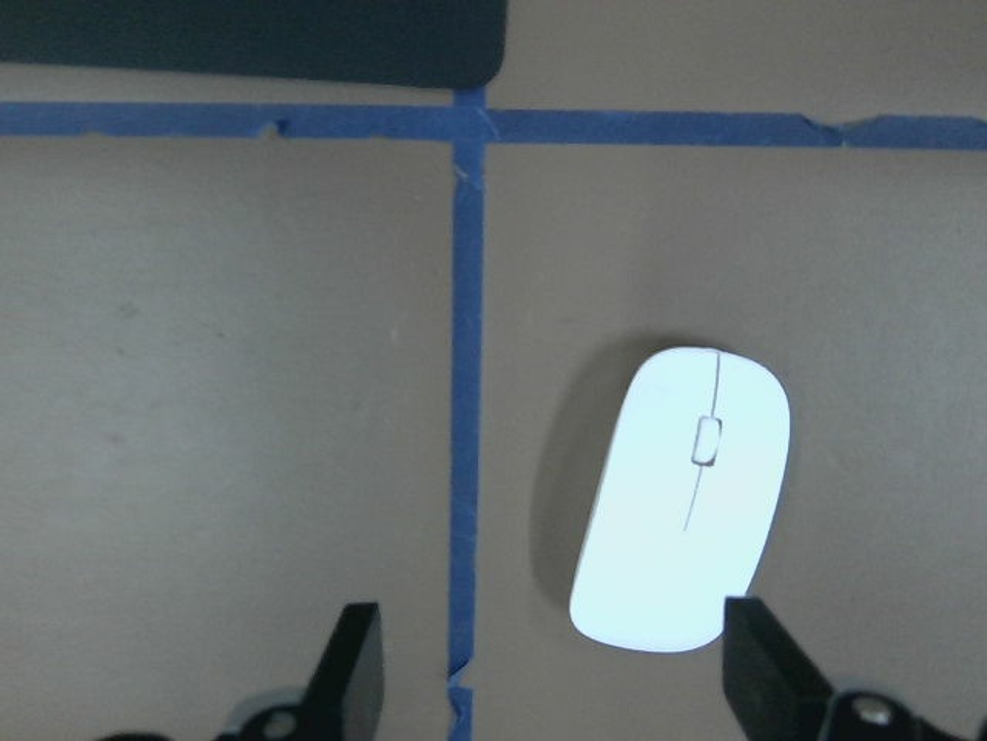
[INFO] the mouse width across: 59 mm
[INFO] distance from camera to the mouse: 231 mm
